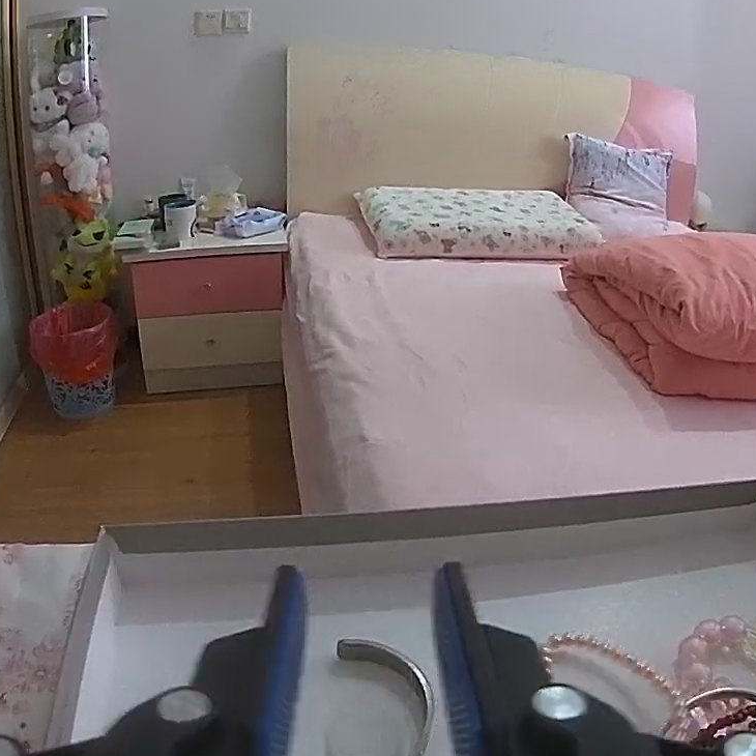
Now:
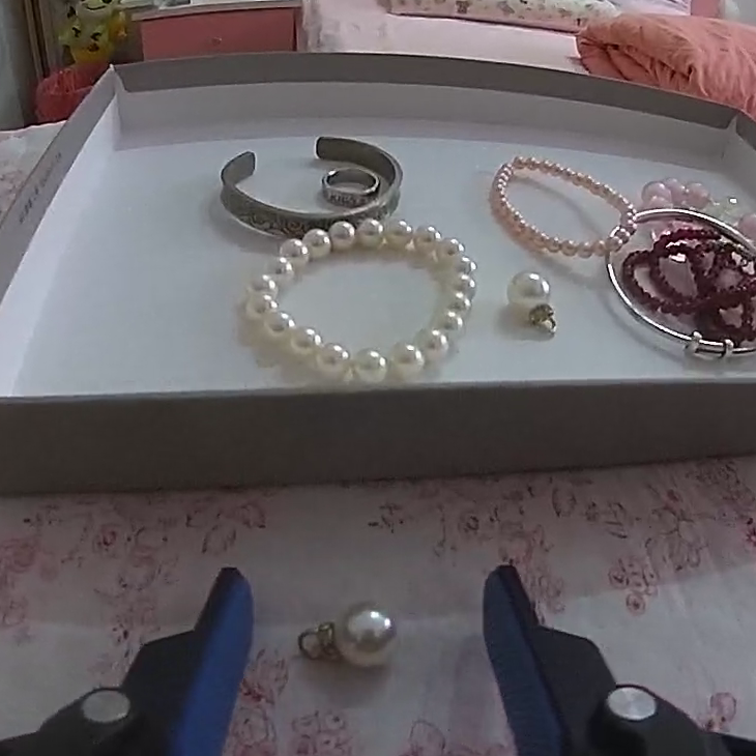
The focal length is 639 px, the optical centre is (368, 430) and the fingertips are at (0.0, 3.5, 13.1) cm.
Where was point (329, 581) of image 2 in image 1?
out of view
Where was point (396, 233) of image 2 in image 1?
out of view
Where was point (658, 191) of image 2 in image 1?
[694, 648]
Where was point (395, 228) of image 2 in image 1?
out of view
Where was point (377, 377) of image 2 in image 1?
out of view
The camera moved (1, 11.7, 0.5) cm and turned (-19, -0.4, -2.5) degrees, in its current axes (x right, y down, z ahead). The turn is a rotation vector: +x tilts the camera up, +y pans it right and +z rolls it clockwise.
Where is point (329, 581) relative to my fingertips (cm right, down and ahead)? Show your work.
Same point in image 1: out of view, so can't triangulate
Depth by eye ≈ 13.2 cm
Right of the camera = (x − centre x) × depth / focal length = (329 − 368) × 13.2 / 639 = -0.8 cm
Down from the camera = (y − centre y) × depth / focal length = (581 − 430) × 13.2 / 639 = 3.1 cm
From the fingertips = (right, down, depth) − fingertips = (-0.8, 3.1, 13.2) − (0.0, 3.5, 13.1) = (-0.8, -0.4, 0.1) cm
Between the fingers? yes
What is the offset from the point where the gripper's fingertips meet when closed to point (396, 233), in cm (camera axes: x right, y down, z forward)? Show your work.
Same point in image 1: out of view, so can't triangulate
Depth by eye ≈ 20.2 cm
Right of the camera ≈ 0.9 cm
Down from the camera ≈ -6.5 cm
From the fingertips = (right, down, depth) − fingertips = (0.9, -6.5, 20.2) − (0.0, 3.5, 13.1) = (0.9, -10.0, 7.1) cm
Between the fingers? no
